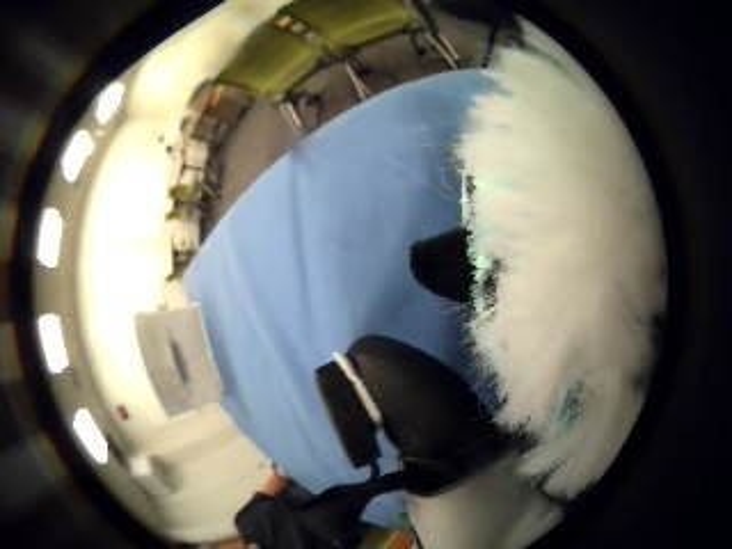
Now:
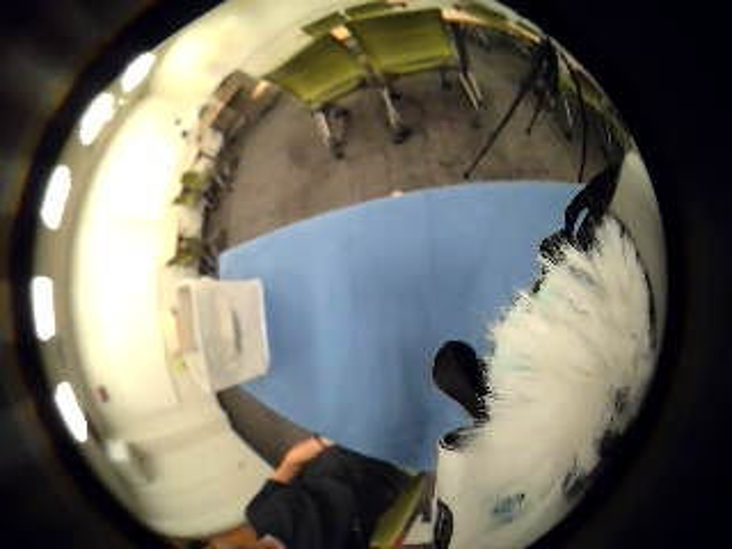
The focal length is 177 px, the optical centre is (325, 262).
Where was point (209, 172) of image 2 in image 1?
[197, 183]
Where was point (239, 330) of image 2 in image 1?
[181, 359]
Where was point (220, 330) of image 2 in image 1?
[162, 363]
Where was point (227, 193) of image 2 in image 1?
[216, 200]
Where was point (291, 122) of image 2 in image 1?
[267, 118]
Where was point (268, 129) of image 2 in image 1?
[247, 129]
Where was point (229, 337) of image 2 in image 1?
[172, 368]
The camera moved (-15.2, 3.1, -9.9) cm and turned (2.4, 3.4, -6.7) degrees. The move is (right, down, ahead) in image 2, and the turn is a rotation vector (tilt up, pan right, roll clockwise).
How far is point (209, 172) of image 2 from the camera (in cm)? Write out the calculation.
Match in image 1: (197, 183)
Lens distortion: too large to triangulate
Depth by eye ≈ 206.4 cm
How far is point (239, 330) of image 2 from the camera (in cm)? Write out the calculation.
Match in image 1: (181, 359)
Lens distortion: too large to triangulate
Depth by eye ≈ 34.7 cm
